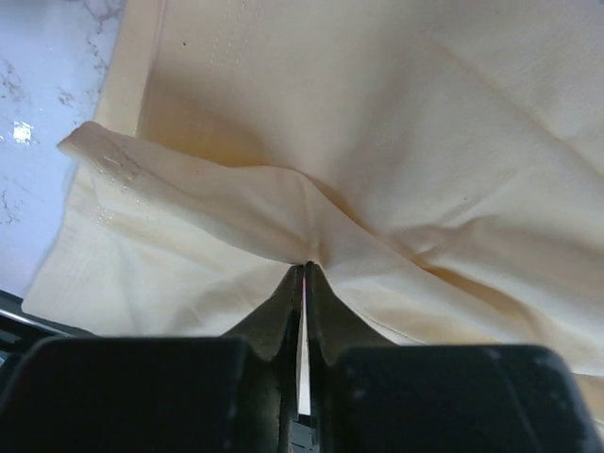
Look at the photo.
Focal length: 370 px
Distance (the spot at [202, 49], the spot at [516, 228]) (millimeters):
124
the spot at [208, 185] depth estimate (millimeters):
133
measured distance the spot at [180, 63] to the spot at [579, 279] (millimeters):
164
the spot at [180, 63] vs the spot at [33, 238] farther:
spot at [33, 238]
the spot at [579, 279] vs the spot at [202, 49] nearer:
spot at [202, 49]
